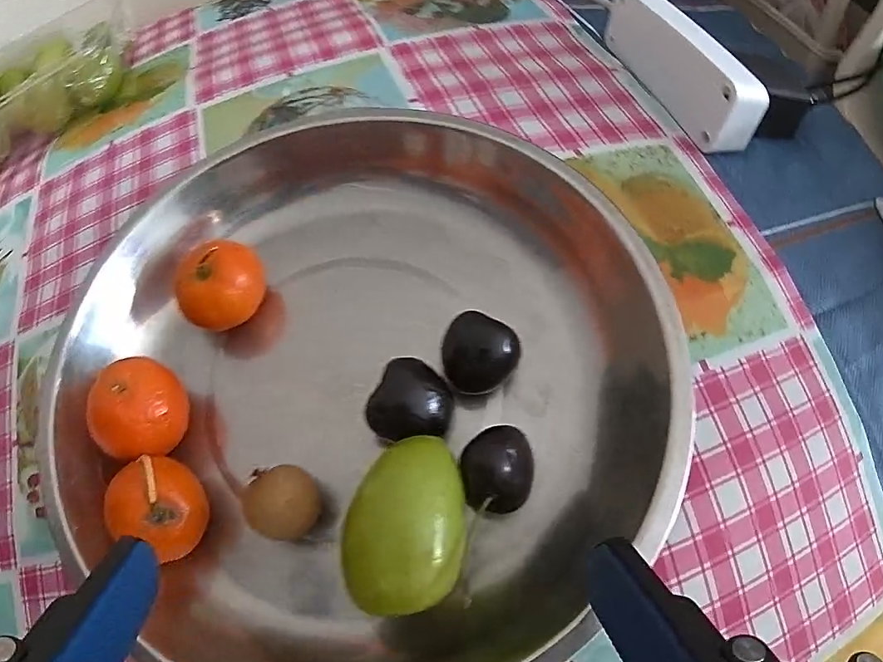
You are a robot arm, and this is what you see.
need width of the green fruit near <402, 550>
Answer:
My estimate is 3.5 cm.
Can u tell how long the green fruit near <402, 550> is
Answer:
Approximately 5.2 cm.
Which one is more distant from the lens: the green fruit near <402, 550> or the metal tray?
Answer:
It would be the metal tray.
